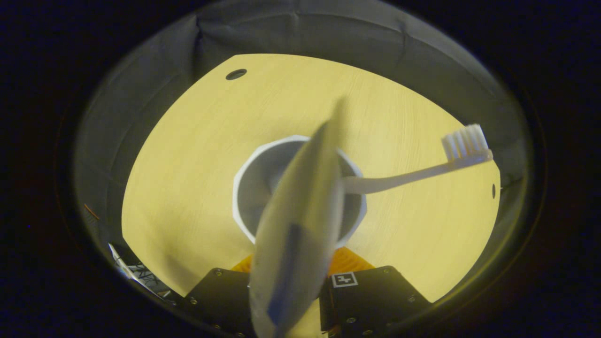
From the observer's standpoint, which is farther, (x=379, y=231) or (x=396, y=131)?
(x=396, y=131)

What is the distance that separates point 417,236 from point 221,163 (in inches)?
12.92

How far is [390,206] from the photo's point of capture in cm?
17.9

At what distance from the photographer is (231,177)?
19.5cm

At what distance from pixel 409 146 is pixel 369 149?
82 mm

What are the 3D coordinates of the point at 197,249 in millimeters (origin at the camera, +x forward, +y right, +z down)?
(165, -163, 136)

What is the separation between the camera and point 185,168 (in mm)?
200

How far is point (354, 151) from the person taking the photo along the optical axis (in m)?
0.201

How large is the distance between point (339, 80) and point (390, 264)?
382 millimetres

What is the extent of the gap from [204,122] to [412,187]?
1.238 ft

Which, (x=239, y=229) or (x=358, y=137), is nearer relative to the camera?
(x=239, y=229)

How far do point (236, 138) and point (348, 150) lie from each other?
168mm

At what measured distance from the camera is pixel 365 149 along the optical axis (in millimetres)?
202

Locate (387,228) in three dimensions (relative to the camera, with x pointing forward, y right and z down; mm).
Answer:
(170, 118, 87)

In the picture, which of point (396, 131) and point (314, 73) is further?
point (314, 73)

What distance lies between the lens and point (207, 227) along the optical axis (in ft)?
0.577

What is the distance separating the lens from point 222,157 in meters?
0.204

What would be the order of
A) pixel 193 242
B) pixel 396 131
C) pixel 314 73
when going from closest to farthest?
pixel 193 242 → pixel 396 131 → pixel 314 73

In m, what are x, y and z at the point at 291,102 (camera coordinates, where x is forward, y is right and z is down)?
(0.229, -0.017, -0.137)

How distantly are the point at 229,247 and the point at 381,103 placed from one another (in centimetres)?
37.2

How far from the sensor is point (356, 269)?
0.079 m

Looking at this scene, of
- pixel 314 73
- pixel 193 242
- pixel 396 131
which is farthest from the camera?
pixel 314 73

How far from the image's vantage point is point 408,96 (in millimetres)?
237
